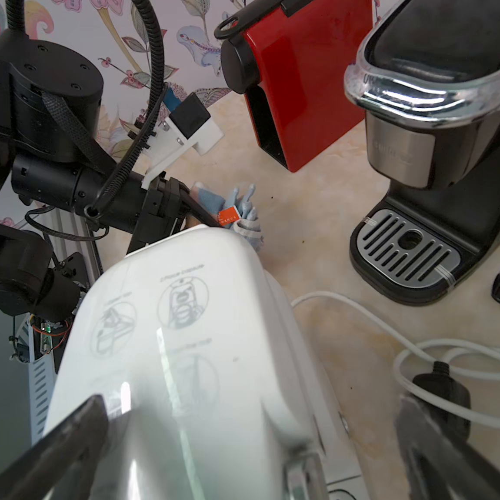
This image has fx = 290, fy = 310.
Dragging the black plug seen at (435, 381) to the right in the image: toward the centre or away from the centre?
away from the centre
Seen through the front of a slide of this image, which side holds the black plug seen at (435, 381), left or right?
right
